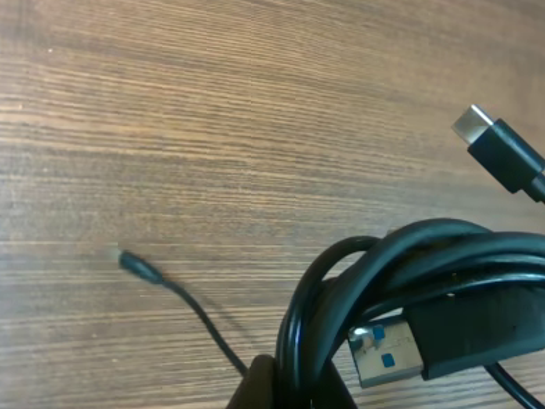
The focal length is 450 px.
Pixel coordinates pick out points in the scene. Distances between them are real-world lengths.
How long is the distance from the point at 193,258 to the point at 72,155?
77 millimetres

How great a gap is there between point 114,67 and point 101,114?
27mm

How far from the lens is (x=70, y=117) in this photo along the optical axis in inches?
8.93

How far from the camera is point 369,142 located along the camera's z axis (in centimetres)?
28.6

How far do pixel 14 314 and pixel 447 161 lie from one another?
0.269 meters

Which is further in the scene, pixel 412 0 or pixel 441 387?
pixel 412 0

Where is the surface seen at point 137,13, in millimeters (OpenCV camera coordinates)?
(-72, -102, 248)

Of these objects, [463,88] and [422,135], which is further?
[463,88]

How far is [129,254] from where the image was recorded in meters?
0.225

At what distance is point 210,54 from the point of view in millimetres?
259

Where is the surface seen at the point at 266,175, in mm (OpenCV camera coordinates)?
(-3, -16, 257)

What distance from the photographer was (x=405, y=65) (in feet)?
1.009

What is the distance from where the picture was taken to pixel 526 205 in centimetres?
32.5

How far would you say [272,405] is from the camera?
0.074 metres

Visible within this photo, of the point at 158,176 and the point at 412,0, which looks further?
the point at 412,0

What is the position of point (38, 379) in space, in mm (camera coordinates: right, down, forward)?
(-104, 78, 202)

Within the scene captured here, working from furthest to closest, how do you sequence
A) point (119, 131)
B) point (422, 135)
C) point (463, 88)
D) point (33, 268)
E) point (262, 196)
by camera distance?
point (463, 88) > point (422, 135) > point (262, 196) > point (119, 131) > point (33, 268)

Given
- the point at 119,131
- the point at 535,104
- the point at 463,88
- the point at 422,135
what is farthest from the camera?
the point at 535,104

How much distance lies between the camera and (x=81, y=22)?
9.32 inches

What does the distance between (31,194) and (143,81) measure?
8.0cm

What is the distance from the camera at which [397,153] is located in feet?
0.958

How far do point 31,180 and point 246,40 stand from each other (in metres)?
0.139

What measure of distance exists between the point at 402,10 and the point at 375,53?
4.5 cm
